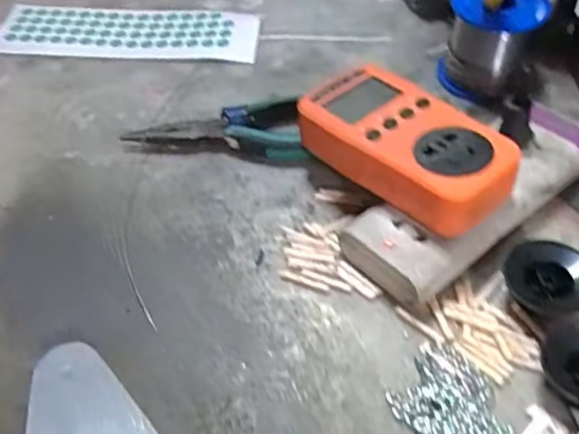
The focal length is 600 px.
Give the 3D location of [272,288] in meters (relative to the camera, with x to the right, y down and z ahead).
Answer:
(-0.010, 0.042, 0.347)

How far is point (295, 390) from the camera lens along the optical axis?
1.005 feet

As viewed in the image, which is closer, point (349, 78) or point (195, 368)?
point (195, 368)

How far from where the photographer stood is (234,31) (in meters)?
0.503

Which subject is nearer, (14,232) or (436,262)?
(436,262)

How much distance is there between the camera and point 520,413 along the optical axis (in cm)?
29.4

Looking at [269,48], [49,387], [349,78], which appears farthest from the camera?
[269,48]

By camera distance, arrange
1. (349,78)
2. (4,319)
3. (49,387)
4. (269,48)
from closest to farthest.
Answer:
(49,387) < (4,319) < (349,78) < (269,48)

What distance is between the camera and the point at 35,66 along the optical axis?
19.16 inches

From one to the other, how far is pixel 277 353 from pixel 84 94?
10.57 inches

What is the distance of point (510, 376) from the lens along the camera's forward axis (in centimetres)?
30.7

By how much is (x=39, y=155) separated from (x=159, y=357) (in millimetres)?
187

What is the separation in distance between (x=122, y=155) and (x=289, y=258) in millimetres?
148

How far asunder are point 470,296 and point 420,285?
0.130 feet

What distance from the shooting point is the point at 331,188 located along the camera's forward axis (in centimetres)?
39.4

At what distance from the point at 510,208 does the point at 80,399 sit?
0.835 feet

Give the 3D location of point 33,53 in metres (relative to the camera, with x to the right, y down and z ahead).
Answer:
(-0.212, -0.135, 0.497)

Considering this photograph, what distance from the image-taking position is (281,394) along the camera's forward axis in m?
0.305

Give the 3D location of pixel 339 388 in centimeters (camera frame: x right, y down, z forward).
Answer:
(2.6, 8.9, 30.8)

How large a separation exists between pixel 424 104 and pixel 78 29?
1.039 ft

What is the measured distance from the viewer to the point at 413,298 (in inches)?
12.70

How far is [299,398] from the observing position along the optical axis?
0.304m

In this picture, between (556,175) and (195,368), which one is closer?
(195,368)
